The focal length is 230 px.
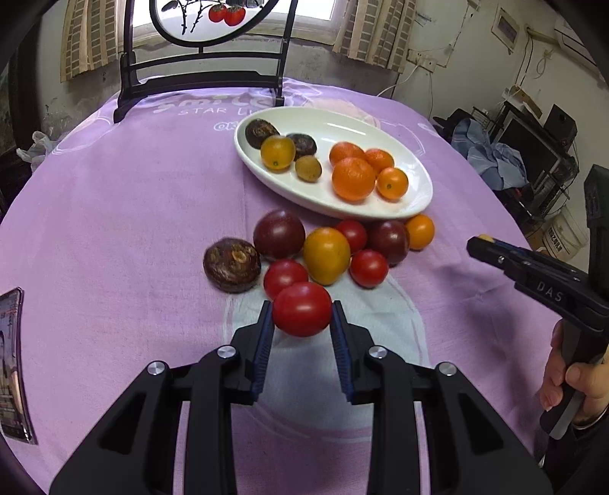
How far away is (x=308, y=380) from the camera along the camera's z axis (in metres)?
0.136

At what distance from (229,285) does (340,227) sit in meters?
0.101

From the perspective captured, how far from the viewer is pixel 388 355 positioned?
72 mm

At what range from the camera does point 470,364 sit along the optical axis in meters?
0.154

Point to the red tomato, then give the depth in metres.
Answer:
(302, 309), 0.110 metres

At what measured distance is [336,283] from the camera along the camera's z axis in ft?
0.612

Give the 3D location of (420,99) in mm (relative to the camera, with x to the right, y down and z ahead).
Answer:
(672, -850, 988)

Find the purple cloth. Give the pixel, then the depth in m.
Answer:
[114,213], 0.181 m

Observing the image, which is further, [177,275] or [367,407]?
[177,275]

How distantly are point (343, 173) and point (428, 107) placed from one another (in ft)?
4.288

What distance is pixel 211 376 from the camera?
6.3 centimetres

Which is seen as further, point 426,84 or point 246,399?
point 426,84

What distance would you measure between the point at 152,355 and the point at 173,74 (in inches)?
46.37

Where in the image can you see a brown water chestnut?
[232,265]

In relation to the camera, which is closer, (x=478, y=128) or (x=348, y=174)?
(x=348, y=174)

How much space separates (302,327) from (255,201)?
5.80 inches

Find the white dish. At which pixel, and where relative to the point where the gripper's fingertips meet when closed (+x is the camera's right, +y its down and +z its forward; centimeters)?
(415, 198), offset (13.9, -9.8, 12.4)

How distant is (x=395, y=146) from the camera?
322 mm

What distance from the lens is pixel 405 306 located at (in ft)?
0.601

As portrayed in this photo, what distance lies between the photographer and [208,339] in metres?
0.140

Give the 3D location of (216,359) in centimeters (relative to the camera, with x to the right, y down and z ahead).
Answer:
(-2.9, 3.8, 7.1)
